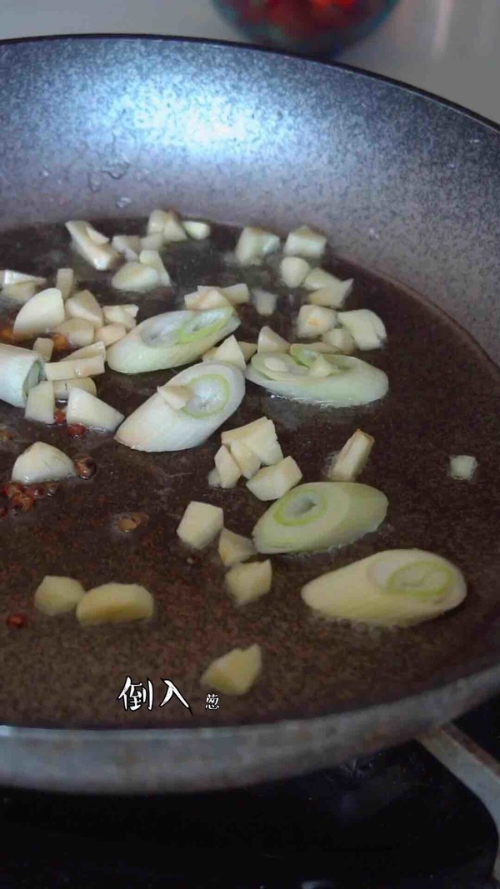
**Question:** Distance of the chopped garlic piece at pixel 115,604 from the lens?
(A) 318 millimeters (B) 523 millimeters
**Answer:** (A)

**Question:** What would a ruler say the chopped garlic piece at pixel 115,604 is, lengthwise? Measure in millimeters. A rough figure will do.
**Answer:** 17 millimeters

